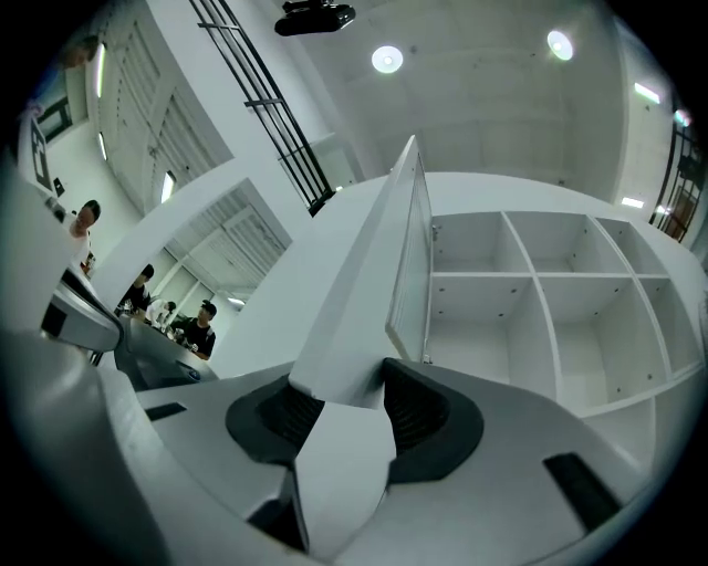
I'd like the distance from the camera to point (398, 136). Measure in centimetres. 258.9 centimetres.
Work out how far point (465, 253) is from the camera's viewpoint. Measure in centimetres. 64.2 centimetres.
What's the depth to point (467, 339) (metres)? 0.468 metres.
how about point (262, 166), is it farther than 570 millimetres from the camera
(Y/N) Y.
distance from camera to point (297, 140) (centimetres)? 188.8 centimetres.
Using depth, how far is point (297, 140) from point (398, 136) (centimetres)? 197.7 centimetres.
